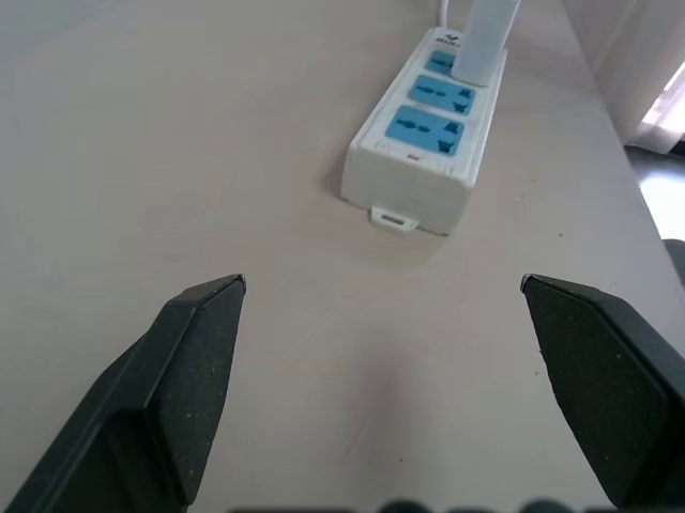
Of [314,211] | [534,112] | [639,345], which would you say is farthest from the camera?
[534,112]

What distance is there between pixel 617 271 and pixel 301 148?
16.9 centimetres

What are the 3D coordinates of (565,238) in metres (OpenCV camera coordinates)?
(0.110, -0.010, 0.208)

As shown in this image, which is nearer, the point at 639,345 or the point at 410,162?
the point at 639,345

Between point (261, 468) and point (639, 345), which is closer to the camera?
point (639, 345)

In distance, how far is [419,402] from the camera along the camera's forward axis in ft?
0.46

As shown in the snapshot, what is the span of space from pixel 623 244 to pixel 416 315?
12.7cm

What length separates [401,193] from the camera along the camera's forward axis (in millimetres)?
190

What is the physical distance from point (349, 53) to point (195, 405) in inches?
12.07

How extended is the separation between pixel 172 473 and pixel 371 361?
9.0cm

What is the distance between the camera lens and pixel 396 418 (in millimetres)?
135

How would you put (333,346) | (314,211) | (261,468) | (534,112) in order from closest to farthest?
(261,468), (333,346), (314,211), (534,112)

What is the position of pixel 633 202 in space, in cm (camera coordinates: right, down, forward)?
(16.5, -3.2, 23.8)

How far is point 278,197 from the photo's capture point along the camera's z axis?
20.1 cm

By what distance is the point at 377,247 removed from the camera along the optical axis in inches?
7.38

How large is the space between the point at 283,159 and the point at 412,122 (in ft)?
0.23

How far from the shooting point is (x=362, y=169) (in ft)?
0.61

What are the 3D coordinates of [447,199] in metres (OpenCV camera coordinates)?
(0.045, -0.026, 0.183)

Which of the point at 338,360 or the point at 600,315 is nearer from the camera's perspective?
the point at 600,315

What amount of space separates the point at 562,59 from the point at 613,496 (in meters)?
0.40

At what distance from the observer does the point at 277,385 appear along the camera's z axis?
0.14 m

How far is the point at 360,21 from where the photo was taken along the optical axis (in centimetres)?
36.1

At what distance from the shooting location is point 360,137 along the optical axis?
0.18 meters
